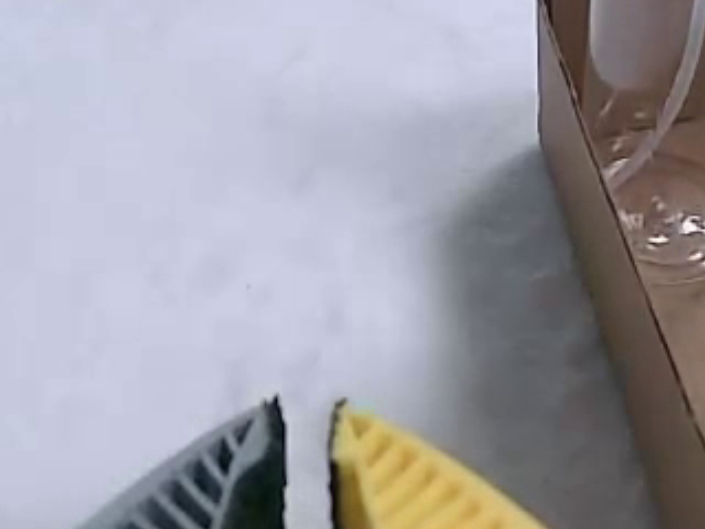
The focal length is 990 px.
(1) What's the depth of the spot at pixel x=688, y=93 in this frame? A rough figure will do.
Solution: About 19 centimetres.
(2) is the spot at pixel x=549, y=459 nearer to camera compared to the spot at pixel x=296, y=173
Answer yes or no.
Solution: Yes
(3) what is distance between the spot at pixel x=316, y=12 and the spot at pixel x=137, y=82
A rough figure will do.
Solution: About 6 centimetres, straight-line.
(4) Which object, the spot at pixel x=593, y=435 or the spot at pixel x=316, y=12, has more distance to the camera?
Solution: The spot at pixel x=316, y=12 is further.
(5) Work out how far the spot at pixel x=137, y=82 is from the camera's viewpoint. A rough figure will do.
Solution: 30 centimetres.
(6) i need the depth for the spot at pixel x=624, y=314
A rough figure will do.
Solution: Close to 19 centimetres.
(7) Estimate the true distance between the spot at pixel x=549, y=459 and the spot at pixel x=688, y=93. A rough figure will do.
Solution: About 8 centimetres apart.
